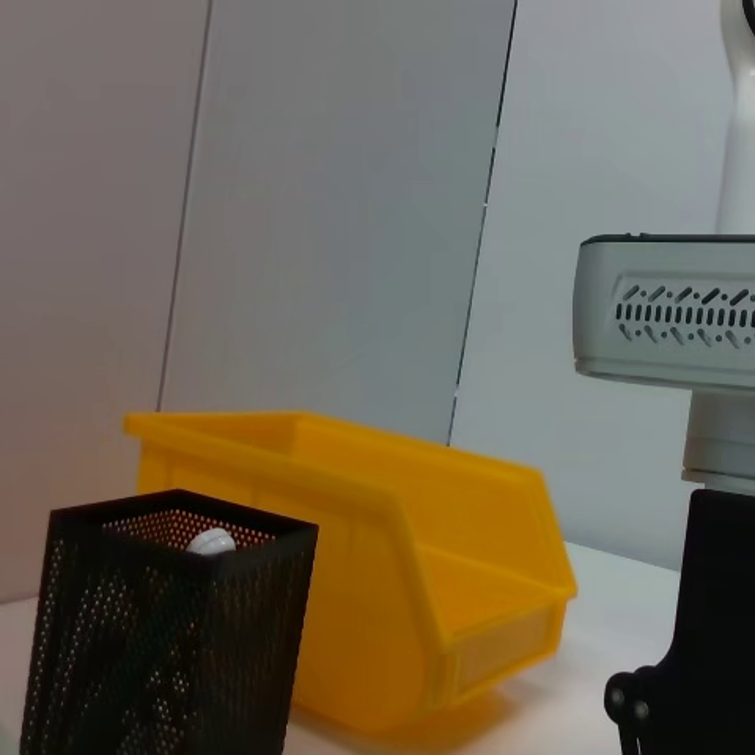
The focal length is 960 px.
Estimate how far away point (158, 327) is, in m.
0.62
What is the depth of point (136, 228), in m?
0.59
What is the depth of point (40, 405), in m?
0.55
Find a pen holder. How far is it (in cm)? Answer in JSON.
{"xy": [165, 645], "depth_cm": 33.2}
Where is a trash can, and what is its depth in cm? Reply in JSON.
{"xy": [395, 551], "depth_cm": 42.8}
